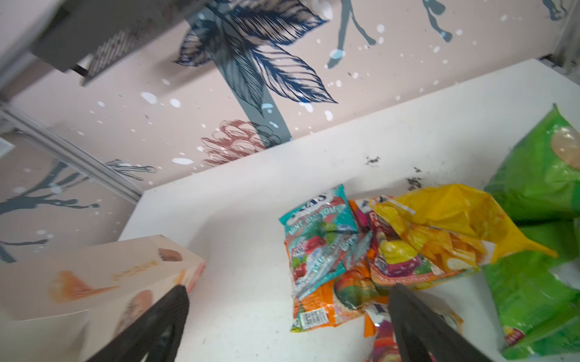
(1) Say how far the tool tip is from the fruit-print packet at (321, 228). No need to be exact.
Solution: 23cm
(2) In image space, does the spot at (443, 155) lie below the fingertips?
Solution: no
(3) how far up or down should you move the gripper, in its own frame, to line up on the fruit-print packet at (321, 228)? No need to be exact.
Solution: down: 12cm
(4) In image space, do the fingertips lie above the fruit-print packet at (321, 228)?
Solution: no
